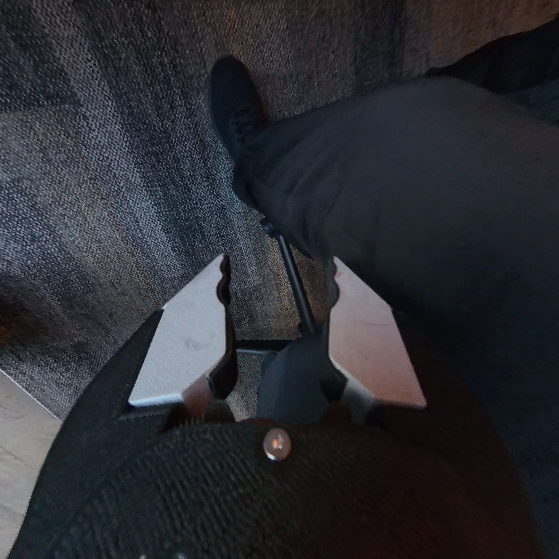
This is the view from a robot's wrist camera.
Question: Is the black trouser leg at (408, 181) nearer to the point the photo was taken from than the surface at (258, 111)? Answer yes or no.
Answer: Yes

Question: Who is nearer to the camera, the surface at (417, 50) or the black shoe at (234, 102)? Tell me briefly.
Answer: Going with the black shoe at (234, 102).

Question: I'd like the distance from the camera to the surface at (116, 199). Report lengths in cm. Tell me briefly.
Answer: Somewhere near 54.4 centimeters.

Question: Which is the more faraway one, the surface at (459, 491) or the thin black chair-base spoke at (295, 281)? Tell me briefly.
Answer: Farther: the thin black chair-base spoke at (295, 281)

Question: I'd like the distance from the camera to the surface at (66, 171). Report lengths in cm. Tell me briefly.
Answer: It's 49.6 centimeters away.

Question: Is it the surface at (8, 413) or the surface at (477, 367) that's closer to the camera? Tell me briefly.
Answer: It's the surface at (477, 367).

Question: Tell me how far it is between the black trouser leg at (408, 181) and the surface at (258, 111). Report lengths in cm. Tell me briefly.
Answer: My estimate is 55.0 centimeters.

